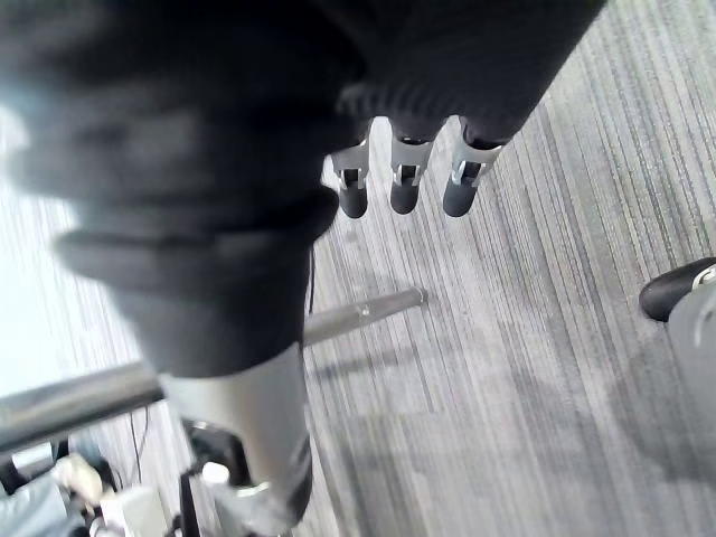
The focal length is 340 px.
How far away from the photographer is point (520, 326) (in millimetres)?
575

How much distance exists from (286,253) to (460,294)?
0.604 metres

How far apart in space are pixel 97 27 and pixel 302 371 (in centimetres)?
7.4

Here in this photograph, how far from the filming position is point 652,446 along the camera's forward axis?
49.3cm

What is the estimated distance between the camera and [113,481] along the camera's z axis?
1318 millimetres

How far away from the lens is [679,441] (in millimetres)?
474

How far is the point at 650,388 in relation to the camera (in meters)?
0.488

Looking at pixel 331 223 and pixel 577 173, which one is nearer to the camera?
pixel 331 223

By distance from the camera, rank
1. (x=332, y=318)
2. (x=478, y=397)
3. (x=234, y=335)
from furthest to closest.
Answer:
(x=478, y=397), (x=332, y=318), (x=234, y=335)

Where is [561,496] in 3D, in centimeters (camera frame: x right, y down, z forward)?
(35.9, 36.7, 57.2)

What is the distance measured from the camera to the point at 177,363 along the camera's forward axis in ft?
0.230

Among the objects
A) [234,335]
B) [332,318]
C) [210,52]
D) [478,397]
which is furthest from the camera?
[478,397]

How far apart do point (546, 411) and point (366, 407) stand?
0.367 meters

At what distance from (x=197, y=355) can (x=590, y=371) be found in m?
0.626

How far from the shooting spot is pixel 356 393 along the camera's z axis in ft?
2.595

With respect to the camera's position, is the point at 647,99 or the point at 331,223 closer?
the point at 331,223

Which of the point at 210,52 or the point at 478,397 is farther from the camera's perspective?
the point at 478,397

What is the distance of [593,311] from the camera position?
0.516 m

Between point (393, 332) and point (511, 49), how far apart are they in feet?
2.202

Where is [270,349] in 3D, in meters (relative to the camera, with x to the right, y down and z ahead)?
(-0.017, 0.015, 0.074)

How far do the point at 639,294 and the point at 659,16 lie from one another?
0.383 metres

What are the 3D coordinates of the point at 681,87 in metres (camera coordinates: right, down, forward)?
(0.443, -0.257, 0.440)

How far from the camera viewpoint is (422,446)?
708 millimetres
